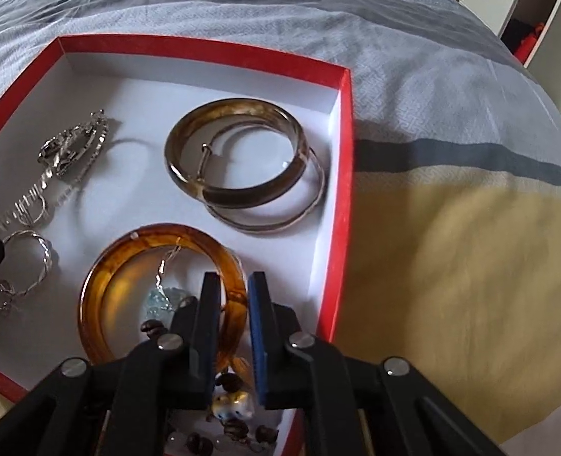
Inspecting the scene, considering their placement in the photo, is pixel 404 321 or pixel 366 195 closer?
pixel 404 321

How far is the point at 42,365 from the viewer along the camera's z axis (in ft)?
0.34

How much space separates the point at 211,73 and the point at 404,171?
0.14 metres

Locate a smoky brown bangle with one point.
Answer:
(237, 157)

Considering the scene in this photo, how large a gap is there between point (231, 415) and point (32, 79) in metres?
0.23

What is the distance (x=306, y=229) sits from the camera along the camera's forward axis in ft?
0.51

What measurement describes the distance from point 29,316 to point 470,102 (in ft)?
1.17

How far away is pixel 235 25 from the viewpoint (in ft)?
0.74

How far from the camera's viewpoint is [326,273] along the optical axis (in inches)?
4.89

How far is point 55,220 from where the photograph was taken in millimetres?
135

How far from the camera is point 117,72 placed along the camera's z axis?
177 mm

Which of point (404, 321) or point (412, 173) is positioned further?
point (412, 173)

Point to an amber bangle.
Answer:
(156,248)

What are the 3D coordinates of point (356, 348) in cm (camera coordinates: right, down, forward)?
(3.5, 5.4, 13.1)

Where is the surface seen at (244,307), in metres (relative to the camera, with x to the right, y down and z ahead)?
(-0.014, 0.031, 0.120)

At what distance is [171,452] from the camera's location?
9.8cm

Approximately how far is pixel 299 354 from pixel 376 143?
0.485ft

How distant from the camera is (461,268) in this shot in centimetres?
15.2

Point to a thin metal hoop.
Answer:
(288, 213)

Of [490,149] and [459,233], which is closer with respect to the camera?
[459,233]

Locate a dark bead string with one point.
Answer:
(237, 428)
